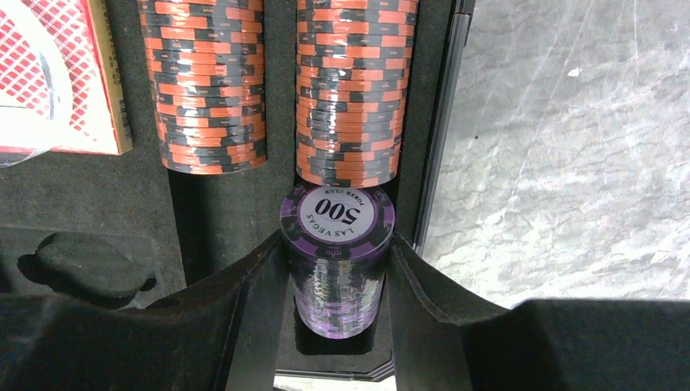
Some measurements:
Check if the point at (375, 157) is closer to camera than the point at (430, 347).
nope
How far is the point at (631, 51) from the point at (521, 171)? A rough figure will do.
about 0.07 m
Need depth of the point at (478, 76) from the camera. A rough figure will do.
about 0.17 m
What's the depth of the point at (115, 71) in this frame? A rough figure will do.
about 0.12 m
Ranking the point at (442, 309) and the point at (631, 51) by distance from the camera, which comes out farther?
the point at (631, 51)
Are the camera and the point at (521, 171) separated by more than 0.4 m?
nope
